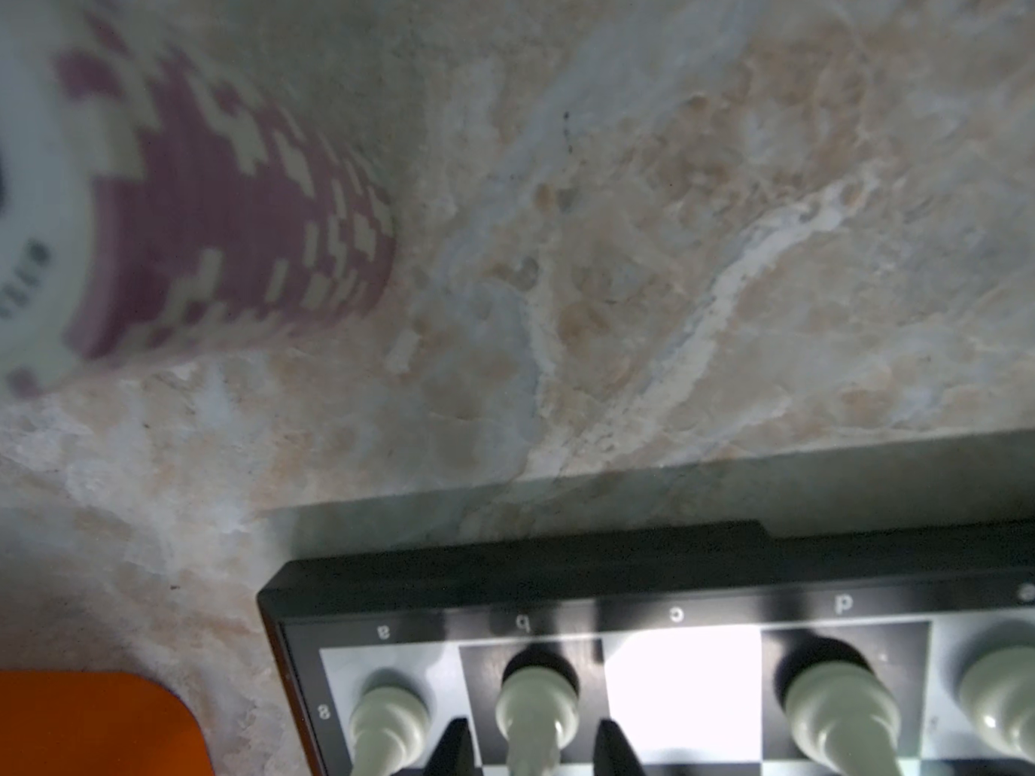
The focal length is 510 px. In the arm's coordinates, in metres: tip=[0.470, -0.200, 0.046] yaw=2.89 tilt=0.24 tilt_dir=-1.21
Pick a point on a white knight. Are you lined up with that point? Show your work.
White knight: at (534, 715)
Where the gripper would land: (526, 746)
Gap right in the picture ≈ 0.000 m
Gap up in the picture ≈ -0.002 m
Picture right, in the arm's axes = (cos(yaw), sin(yaw)) = (cos(2.89), sin(2.89)) = (-0.969, 0.249)
Picture up, in the arm's axes = (-sin(yaw), cos(yaw)) = (-0.249, -0.969)
Move = gap right × picture right + gap up × picture up = 0.000 × (-0.969, 0.249) + (-0.002) × (-0.249, -0.969) = (0.000, 0.002) m
Target = tip + move = (0.470, -0.200) + (0.000, 0.002) = (0.470, -0.198) m
Length of the move = √(0.000² + 0.002²) = 0.002 m
Lined up (within 0.02 m)? 0.002 < 0.02, so yes
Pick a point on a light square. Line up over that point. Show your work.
Light square: at (679, 692)
Where the gripper would land: (526, 746)
Gap right in the picture ≈ 0.030 m
Gap up in the picture ≈ -0.001 m
Picture right, in the arm's axes = (cos(yaw), sin(yaw)) = (cos(2.89), sin(2.89)) = (-0.969, 0.249)
Picture up, in the arm's axes = (-sin(yaw), cos(yaw)) = (-0.249, -0.969)
Move = gap right × picture right + gap up × picture up = 0.030 × (-0.969, 0.249) + (-0.001) × (-0.249, -0.969) = (-0.029, 0.008) m
Target = tip + move = (0.470, -0.200) + (-0.029, 0.008) = (0.441, -0.192) m
Length of the move = √((-0.029)² + 0.008²) = 0.030 m
Already lined up (within 0.02 m)? 0.030 ≥ 0.02, so no
